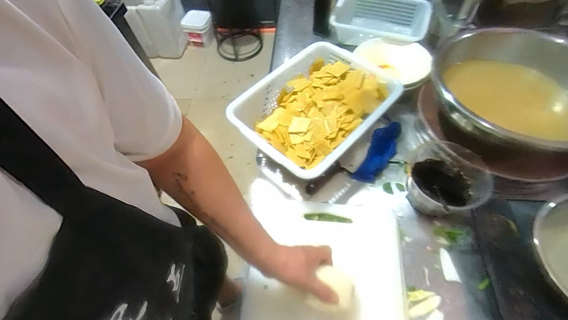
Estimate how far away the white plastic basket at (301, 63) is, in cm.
73.5
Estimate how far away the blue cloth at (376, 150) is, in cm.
72.0
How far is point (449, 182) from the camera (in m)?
0.57
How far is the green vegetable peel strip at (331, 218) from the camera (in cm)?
63.2
